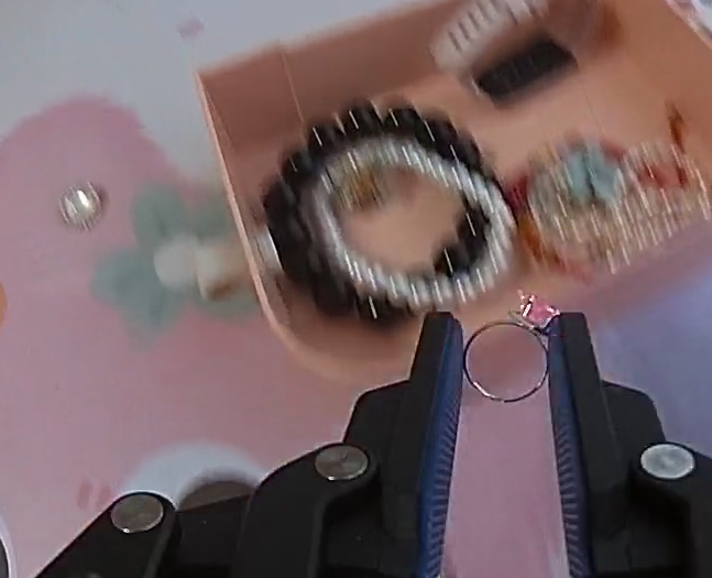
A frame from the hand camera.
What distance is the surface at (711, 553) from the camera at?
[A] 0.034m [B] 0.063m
[B]

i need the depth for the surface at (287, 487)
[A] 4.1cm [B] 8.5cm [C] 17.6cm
[B]

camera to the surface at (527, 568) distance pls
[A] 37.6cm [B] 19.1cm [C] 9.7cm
[B]

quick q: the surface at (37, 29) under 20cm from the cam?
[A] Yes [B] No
[B]

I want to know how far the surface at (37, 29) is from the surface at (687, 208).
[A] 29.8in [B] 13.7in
[B]

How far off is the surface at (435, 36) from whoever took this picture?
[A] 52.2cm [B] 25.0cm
[B]

